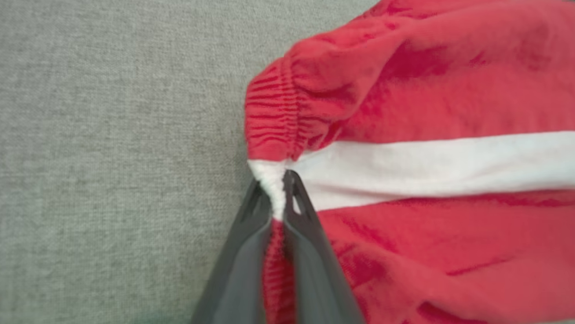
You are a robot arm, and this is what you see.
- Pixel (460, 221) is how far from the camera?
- Around 117 millimeters.
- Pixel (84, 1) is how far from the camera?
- Around 114 millimeters.
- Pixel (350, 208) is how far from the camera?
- Around 107 millimeters.
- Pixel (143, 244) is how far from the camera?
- Around 82 millimeters.
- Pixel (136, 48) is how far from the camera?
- Around 112 millimeters.
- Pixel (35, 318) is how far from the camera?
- Around 65 millimeters.
